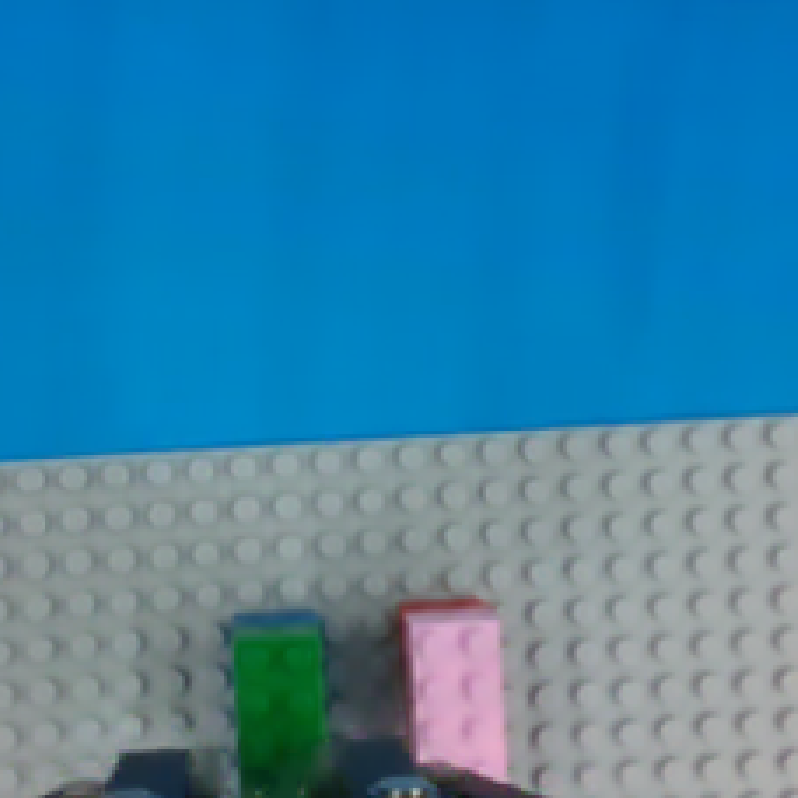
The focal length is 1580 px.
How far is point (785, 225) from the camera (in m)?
0.307
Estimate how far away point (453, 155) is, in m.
0.301
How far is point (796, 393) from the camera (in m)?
0.308
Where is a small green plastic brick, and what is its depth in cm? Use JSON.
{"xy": [274, 635], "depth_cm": 28.4}
